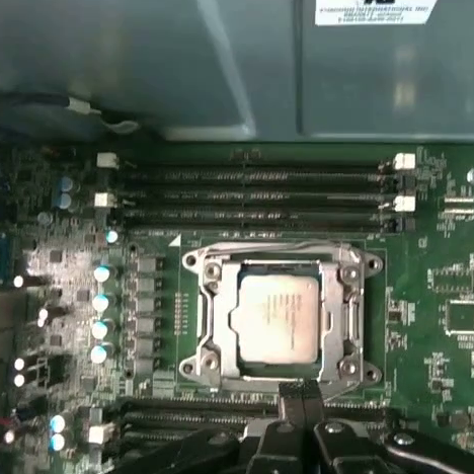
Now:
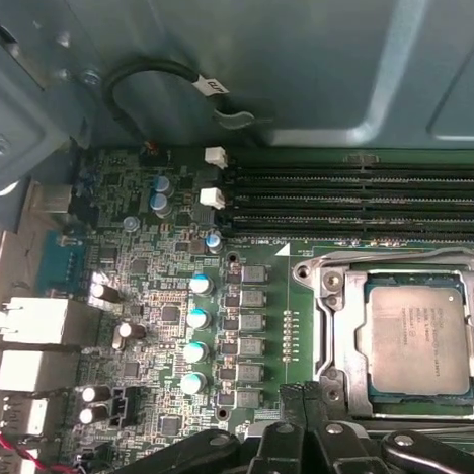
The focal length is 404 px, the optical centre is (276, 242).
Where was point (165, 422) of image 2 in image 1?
[85, 381]
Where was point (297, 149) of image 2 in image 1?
[188, 145]
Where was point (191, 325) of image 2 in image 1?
[96, 308]
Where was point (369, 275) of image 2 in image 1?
[243, 266]
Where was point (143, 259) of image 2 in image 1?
[58, 250]
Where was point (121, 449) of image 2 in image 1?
[52, 400]
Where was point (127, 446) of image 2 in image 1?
[57, 398]
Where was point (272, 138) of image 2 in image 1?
[167, 134]
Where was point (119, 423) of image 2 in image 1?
[44, 385]
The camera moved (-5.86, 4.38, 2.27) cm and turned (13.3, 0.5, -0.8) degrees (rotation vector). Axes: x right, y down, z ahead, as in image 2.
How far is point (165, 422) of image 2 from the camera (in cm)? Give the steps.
Match in image 1: (85, 381)
Lens distortion: small
Without the rotation = (85, 381) rotated by (-13.3, -0.5, 0.8) degrees = (55, 495)
Shift in x = 55 - 165 = -110 px
Pixels from centre = 55 - 276 = -221 px
Depth = (focal length · move right - pixels from centre · move ahead) / shift = (404 · (-5.86) - (-221) · 2.27) / (-110) = (-2367.44 - (-501.67)) / (-110) = -1865.77 / (-110) = 17.0 cm
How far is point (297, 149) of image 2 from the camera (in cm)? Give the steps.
Match in image 1: (188, 145)
Lens distortion: small
Without the rotation = (188, 145) rotated by (-13.3, -0.5, 0.8) degrees = (187, 239)
Shift in x = 187 - 297 = -110 px
Pixels from centre = 187 - 276 = -89 px
Depth = (focal length · move right - pixels from centre · move ahead) / shift = (404 · (-5.86) - (-89) · 2.27) / (-110) = (-2367.44 - (-202.03)) / (-110) = -2165.41 / (-110) = 19.7 cm
